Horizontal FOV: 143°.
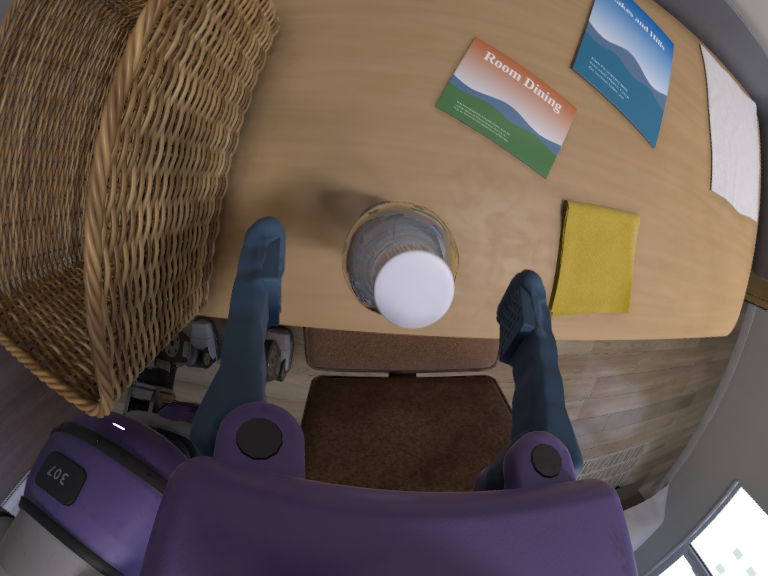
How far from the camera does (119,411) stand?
1.255m

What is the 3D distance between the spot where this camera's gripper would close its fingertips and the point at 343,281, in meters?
0.192

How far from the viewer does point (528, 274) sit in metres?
0.125

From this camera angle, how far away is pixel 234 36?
0.164 m

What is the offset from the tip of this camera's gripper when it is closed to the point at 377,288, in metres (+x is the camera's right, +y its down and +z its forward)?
(-0.010, 0.009, -0.024)

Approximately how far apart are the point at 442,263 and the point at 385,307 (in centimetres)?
2.6

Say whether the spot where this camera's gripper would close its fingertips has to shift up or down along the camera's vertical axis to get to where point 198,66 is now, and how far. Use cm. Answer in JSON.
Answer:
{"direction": "up", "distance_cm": 13.9}

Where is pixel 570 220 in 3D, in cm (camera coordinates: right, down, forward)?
(21.4, -7.7, 30.3)

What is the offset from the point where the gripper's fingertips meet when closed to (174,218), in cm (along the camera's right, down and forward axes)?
(-16.5, -4.4, 5.6)

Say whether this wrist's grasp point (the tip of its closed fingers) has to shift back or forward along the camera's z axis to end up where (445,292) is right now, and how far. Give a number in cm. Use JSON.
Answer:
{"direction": "back", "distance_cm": 2.3}

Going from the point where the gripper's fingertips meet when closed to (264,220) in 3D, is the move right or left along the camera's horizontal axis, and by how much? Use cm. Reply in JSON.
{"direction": "left", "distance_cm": 5.4}

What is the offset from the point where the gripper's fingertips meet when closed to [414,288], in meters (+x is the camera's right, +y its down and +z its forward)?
(0.004, 0.009, -0.024)

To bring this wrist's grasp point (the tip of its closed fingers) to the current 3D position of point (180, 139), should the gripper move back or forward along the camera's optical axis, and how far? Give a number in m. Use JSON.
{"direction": "forward", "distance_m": 0.029}

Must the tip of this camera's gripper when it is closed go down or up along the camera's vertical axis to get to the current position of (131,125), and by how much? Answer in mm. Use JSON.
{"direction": "up", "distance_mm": 79}

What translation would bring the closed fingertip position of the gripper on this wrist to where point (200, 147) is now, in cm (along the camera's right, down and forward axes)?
(-15.3, -10.3, 6.1)

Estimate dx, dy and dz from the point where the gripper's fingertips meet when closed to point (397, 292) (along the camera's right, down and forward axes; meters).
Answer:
(-0.002, 0.010, -0.023)

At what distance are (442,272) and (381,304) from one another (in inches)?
0.99

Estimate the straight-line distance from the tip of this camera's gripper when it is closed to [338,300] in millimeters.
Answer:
201

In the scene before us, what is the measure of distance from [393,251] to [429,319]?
0.029 m

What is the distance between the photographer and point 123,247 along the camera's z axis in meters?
0.138
